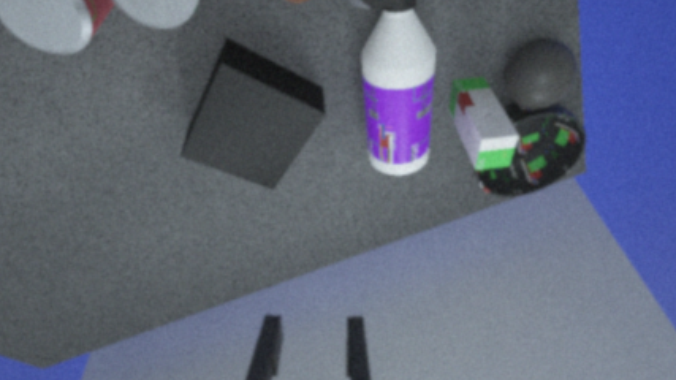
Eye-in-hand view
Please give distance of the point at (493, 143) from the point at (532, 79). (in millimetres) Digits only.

74

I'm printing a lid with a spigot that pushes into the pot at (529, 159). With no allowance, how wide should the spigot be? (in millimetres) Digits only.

121

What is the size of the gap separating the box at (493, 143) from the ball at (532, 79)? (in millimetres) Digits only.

13

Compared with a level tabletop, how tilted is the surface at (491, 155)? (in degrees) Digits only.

0

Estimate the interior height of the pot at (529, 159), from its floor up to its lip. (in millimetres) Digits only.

48

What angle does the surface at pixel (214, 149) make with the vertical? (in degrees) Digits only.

90

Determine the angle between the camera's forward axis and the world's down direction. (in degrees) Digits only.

45

